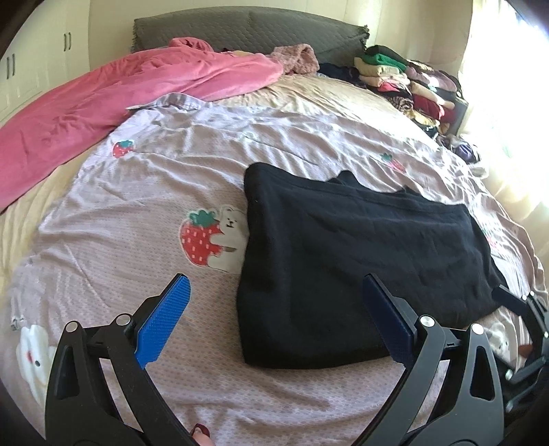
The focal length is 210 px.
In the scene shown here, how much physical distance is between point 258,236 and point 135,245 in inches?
5.40

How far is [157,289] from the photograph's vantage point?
16.9cm

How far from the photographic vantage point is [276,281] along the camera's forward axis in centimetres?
16.5

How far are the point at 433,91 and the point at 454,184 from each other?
1.51m

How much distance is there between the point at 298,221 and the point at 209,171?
15.3 cm

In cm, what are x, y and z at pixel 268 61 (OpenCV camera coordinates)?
(-2.8, -77.6, 83.2)

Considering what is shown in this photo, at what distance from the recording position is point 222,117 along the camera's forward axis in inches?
17.08

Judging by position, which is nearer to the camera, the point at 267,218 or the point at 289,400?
the point at 289,400

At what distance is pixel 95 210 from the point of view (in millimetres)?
208

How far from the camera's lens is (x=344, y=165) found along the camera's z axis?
0.35 meters

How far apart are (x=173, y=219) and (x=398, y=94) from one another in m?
1.70

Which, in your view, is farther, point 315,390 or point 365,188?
point 365,188

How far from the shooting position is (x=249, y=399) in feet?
0.37

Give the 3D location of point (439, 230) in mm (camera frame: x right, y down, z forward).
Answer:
(235, 16, 235)

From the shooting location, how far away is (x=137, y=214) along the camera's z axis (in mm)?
220

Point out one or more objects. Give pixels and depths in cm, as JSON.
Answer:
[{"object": "black garment", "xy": [361, 254], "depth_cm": 19.4}, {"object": "lilac strawberry-print quilt", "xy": [144, 192], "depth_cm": 24.8}]

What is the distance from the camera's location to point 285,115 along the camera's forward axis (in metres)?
0.47

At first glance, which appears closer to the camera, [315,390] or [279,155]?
[315,390]
